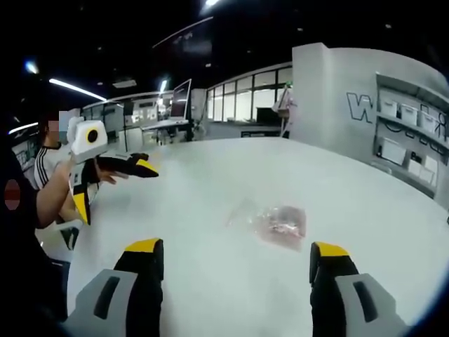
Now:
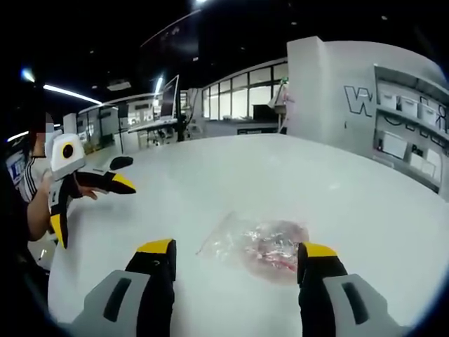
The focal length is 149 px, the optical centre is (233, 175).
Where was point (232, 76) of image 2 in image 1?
[237, 78]
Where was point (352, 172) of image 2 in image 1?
[348, 174]
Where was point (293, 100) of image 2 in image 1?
[296, 105]
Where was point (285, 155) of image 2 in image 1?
[288, 157]
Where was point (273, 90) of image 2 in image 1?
[277, 94]
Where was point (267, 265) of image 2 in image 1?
[277, 238]
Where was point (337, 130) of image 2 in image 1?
[339, 135]
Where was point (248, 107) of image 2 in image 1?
[252, 109]
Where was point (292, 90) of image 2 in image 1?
[296, 95]
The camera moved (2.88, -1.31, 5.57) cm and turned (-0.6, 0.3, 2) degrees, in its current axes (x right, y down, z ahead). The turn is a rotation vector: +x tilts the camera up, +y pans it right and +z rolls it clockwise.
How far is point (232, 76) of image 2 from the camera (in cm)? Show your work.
Match in image 1: (237, 78)
Lens distortion: too large to triangulate
Depth by eye ≈ 411.1 cm
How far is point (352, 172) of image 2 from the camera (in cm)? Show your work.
Match in image 1: (348, 174)
Lens distortion: too large to triangulate
Depth by eye ≈ 41.4 cm
